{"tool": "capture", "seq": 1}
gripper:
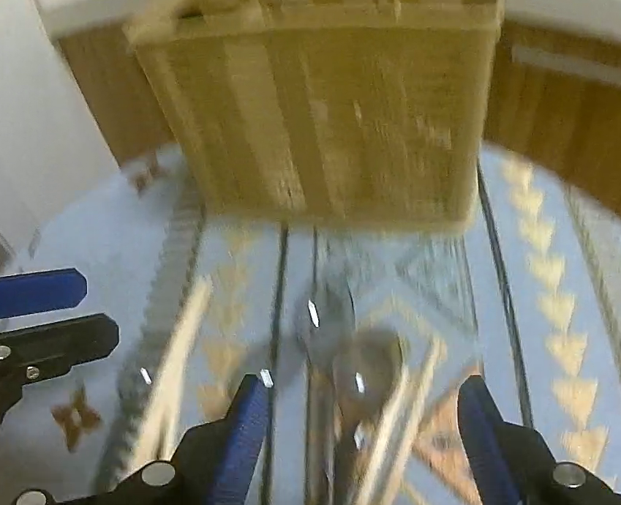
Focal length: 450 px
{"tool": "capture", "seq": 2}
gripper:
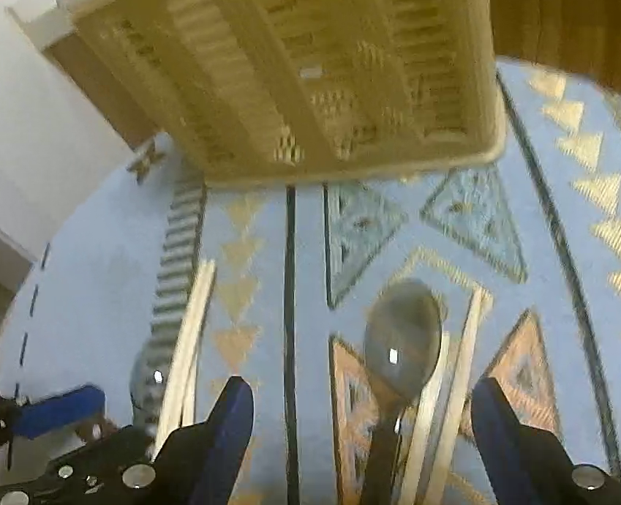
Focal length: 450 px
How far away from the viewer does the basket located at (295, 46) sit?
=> The basket located at (295, 46) sits about 6.8 inches away.
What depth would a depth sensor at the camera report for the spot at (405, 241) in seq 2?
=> Somewhere near 8.4 inches.
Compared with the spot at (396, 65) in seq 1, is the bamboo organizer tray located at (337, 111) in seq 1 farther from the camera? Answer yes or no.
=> yes
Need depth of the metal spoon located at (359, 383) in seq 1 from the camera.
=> It's 8.9 inches away.
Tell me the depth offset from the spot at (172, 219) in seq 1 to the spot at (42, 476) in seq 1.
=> Around -4.1 inches, I think.
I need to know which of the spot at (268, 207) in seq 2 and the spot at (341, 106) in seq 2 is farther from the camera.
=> Looks like the spot at (268, 207) in seq 2.
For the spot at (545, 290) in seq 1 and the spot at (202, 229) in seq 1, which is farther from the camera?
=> The spot at (202, 229) in seq 1 sits farther back.
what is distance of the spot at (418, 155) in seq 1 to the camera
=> The depth is 8.9 inches.
